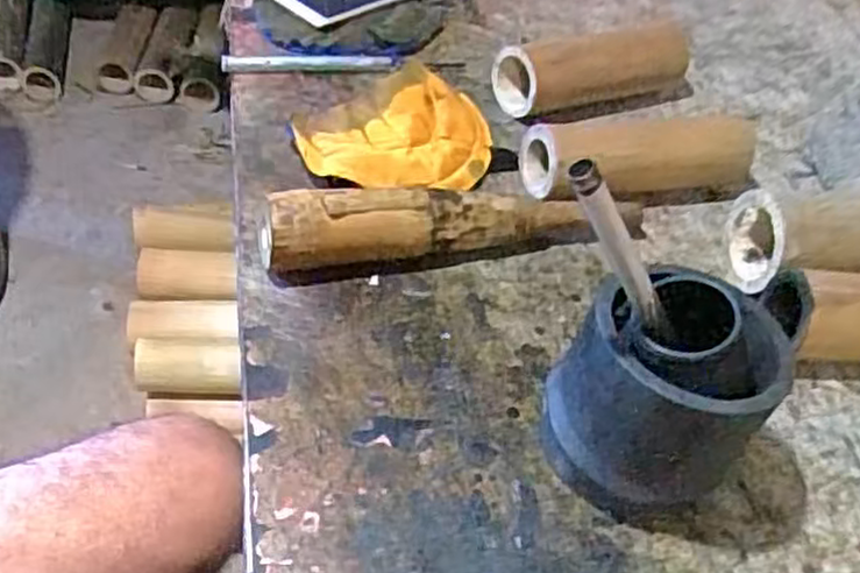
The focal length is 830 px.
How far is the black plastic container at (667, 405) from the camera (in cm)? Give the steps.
Edge pixels: (543, 388), (791, 388)
Physical span ≈ 13.3 cm
Span in the image = 791 − 543 = 248 px
Depth = focal length × physical span ÷ span in the image = 830 × 13.3 ÷ 248 = 44.5 cm
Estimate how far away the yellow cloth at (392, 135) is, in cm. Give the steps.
Edge pixels: (291, 125), (491, 131)
Physical span ≈ 15.4 cm
Span in the image = √((491 − 291)² + (131 − 125)²) = 200 px
Depth = focal length × physical span ÷ span in the image = 830 × 15.4 ÷ 200 = 63.9 cm
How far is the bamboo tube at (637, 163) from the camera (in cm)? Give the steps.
Edge pixels: (519, 164), (755, 152)
Physical span ≈ 18.5 cm
Span in the image = √((755 − 519)² + (164 − 152)²) = 236 px
Depth = focal length × physical span ÷ span in the image = 830 × 18.5 ÷ 236 = 65.1 cm
